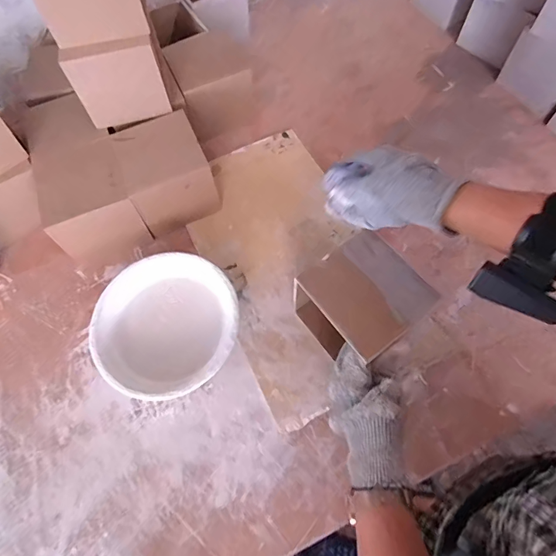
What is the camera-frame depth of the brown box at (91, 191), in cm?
55.9
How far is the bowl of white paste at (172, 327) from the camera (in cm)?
49.4
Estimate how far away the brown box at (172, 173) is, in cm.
56.9
